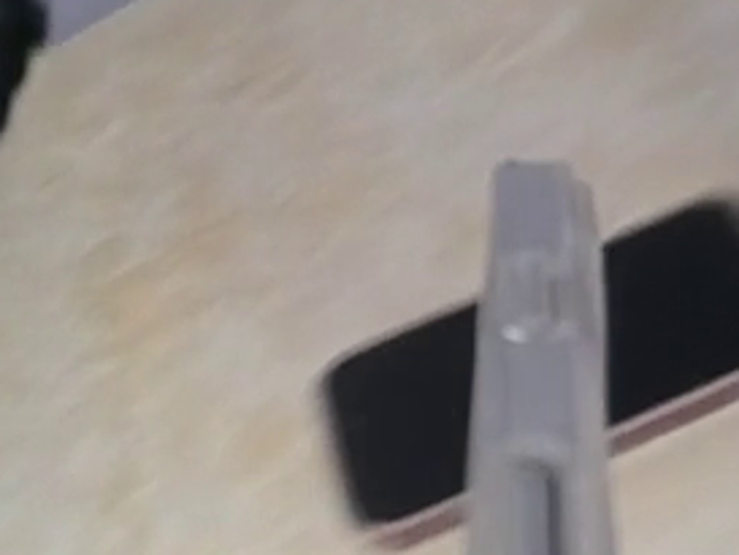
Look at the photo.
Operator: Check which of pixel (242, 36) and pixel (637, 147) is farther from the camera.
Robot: Pixel (242, 36) is deeper.
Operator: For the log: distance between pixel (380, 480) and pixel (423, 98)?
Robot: Best guess: 7.5 inches.
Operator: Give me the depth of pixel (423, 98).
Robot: 21.4 inches, roughly.
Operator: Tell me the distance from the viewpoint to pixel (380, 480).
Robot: Close to 16.1 inches.
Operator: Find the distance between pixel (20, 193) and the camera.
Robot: Somewhere near 24.2 inches.
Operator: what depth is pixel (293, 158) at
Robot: It's 21.7 inches away.
